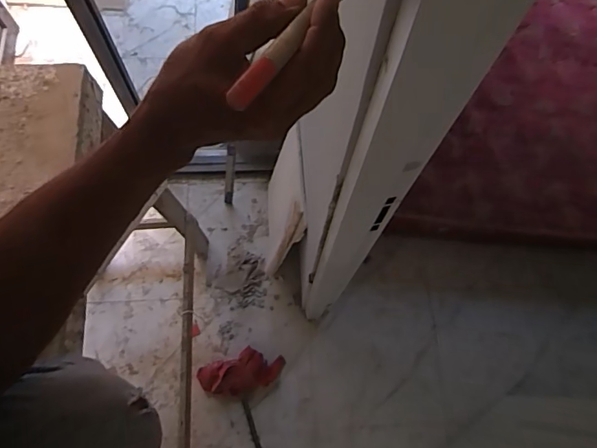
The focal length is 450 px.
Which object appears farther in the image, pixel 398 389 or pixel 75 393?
pixel 398 389

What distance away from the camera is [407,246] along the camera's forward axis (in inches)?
71.97

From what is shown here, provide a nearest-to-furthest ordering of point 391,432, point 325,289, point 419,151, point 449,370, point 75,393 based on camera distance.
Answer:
point 75,393, point 419,151, point 325,289, point 391,432, point 449,370

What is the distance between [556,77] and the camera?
191.5 cm

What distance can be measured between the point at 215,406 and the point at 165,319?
1.211 feet

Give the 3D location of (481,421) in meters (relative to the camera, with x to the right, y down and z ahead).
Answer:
(0.579, 0.624, 1.395)

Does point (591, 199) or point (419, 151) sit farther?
point (591, 199)

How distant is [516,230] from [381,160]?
1.240 m

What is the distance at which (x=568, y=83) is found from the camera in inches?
75.50

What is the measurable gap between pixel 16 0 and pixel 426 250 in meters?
2.157

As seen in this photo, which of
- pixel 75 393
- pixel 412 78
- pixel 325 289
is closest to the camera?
pixel 75 393

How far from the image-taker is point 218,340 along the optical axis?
1670 mm

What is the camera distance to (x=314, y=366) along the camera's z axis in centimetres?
164.4

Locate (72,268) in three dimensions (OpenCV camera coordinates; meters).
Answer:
(-0.156, 0.031, 0.314)

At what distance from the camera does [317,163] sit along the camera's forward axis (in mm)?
1326

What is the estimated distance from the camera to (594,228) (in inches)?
65.65

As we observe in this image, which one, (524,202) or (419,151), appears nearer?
(419,151)

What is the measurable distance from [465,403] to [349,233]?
967mm

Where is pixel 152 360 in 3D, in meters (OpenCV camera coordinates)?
(-0.536, 0.503, 1.656)

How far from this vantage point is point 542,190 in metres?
1.659

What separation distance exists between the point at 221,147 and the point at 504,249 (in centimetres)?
122.2

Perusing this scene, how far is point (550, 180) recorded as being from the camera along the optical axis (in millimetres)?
1678

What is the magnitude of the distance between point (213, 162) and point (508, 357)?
1.483 m
